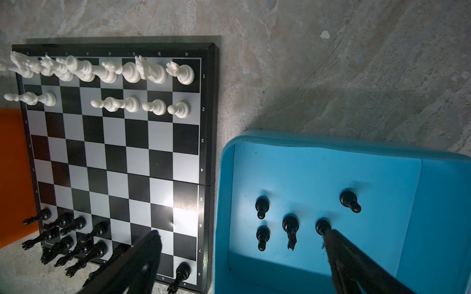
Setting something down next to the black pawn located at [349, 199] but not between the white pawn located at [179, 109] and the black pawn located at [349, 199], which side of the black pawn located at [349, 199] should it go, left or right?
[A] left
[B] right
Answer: [B]
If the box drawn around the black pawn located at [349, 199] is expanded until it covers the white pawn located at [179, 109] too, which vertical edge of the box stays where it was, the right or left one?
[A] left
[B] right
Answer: [B]
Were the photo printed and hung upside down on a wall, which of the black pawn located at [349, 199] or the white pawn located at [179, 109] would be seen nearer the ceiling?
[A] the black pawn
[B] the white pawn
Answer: [A]
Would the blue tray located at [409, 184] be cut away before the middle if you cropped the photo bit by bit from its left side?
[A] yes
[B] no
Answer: [B]
